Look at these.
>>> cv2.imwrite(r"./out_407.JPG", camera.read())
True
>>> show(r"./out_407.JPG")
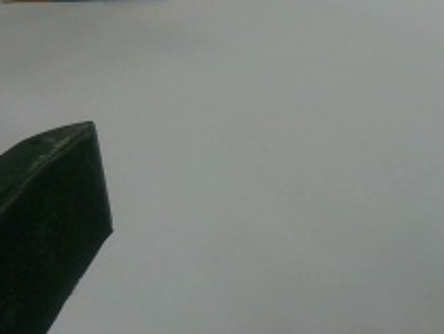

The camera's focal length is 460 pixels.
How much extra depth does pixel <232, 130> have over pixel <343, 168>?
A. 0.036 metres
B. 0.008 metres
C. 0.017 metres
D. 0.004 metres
A.

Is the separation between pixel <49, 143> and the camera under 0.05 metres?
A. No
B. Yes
A.

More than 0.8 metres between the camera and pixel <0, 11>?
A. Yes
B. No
B.

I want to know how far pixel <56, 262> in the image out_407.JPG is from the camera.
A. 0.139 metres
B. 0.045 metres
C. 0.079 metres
C.

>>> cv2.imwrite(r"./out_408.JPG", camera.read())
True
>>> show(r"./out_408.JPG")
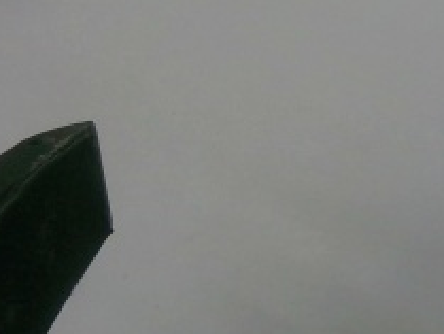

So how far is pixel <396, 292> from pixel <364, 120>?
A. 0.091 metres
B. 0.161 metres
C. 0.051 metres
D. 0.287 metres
A.

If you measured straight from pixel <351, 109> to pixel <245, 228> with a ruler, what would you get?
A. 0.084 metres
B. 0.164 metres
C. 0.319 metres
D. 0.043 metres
A.

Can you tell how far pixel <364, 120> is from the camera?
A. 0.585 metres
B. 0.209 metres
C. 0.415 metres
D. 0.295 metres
B.

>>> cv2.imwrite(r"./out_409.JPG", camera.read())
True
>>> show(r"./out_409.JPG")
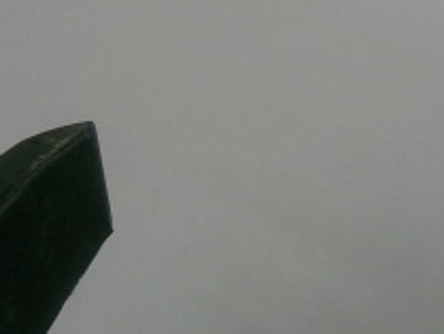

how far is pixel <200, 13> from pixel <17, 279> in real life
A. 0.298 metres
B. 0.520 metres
A.

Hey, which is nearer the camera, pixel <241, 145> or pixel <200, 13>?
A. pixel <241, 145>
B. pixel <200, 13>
A.

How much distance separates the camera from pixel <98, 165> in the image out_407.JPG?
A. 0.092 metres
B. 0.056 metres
A.

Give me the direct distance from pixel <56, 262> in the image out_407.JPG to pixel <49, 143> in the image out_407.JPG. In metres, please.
0.020 metres

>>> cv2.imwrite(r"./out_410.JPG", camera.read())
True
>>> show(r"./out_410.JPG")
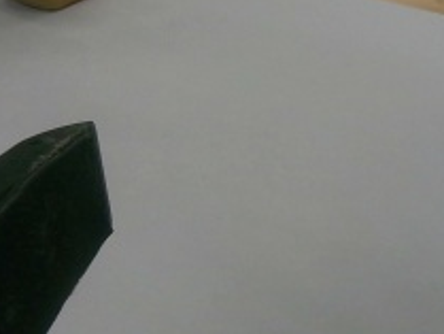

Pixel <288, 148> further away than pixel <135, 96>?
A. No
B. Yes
A.

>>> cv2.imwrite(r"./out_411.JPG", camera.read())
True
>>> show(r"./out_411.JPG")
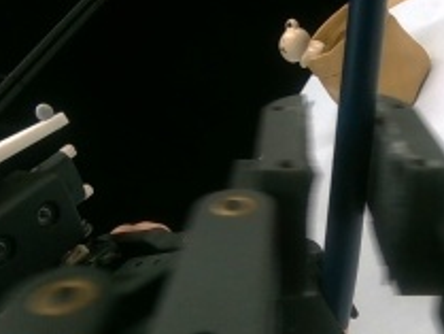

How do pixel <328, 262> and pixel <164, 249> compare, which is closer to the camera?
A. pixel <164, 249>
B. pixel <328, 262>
B.

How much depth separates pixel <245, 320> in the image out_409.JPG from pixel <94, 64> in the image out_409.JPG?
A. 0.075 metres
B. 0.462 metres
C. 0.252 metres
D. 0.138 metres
D.

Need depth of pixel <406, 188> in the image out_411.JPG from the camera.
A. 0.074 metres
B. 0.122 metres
A.

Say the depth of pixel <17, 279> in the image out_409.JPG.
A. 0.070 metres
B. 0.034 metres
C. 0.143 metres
A.

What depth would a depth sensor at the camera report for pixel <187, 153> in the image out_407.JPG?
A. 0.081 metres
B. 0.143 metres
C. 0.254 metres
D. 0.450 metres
C.

